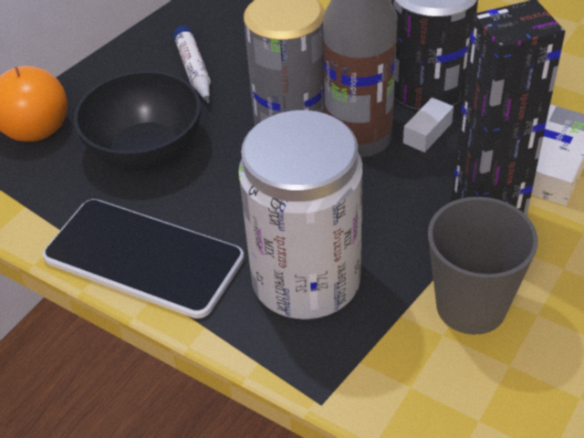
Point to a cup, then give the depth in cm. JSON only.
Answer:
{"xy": [479, 249], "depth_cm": 67.9}

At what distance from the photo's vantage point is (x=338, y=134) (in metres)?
0.614

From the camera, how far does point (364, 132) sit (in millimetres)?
780

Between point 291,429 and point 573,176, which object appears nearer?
point 291,429

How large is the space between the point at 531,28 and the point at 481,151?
0.323ft

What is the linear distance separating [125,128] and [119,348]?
0.676 meters

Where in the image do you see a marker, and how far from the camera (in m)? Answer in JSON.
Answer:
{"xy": [192, 61], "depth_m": 0.874}

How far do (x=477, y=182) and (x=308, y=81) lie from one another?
17.5 cm

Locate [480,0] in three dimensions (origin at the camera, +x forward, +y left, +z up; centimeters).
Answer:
(95.4, -19.5, 22.7)

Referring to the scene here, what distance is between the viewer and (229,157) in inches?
31.80

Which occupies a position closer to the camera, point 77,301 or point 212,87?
point 77,301

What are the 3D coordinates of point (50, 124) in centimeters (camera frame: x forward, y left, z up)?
(80.7, 21.2, 8.3)

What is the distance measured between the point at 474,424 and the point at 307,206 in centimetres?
18.7

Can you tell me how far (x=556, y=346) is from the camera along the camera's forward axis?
658 millimetres

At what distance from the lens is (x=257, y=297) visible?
2.272 ft

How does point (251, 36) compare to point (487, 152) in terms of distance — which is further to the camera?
point (251, 36)

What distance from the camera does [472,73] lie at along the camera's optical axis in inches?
24.88

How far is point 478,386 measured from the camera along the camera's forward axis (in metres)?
0.638

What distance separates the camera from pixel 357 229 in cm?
64.1
